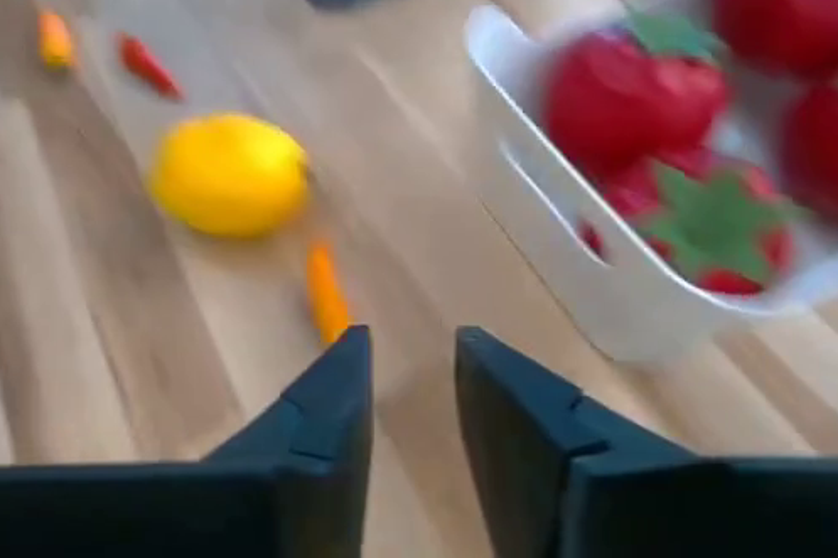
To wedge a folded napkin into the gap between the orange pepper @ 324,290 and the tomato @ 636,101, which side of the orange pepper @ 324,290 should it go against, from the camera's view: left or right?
Right
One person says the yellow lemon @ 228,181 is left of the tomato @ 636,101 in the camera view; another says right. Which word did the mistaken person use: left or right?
Right
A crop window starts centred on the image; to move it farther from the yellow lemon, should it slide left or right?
Right
